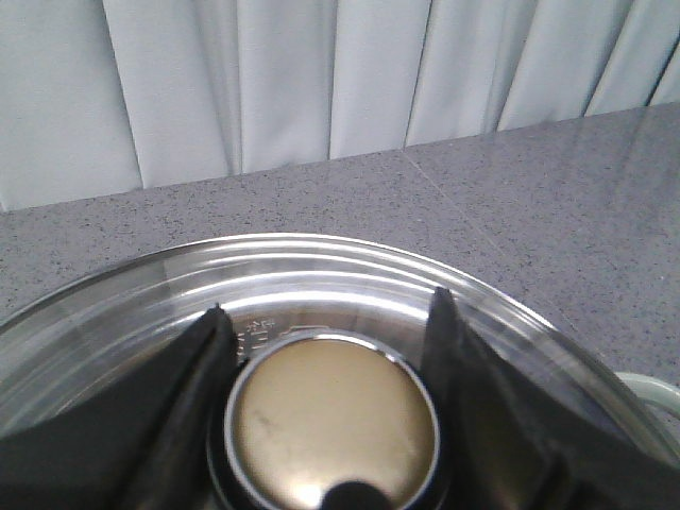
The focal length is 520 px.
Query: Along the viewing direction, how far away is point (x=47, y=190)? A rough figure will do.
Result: That's 451 mm.
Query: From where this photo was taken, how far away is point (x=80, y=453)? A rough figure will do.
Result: Somewhere near 64 mm.
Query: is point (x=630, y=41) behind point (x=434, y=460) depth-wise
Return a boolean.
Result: true
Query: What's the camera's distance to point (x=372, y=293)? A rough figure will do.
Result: About 210 mm.
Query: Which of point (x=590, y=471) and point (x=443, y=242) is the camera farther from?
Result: It would be point (x=443, y=242).
